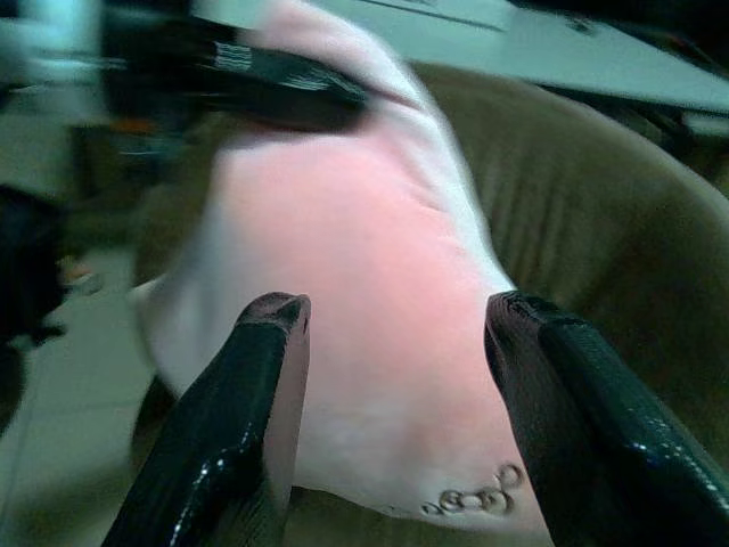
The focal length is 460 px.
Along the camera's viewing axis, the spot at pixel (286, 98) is 8.8 inches out.
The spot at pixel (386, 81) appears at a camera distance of 9.7 inches.
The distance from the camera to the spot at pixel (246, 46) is 9.1 inches.
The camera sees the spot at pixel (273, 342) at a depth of 2.9 inches.
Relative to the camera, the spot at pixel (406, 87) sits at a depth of 9.9 inches.
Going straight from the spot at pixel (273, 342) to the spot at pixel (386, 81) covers 8.1 inches.
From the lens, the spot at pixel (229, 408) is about 2.4 inches away.
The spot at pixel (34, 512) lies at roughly 32.8 inches from the camera.
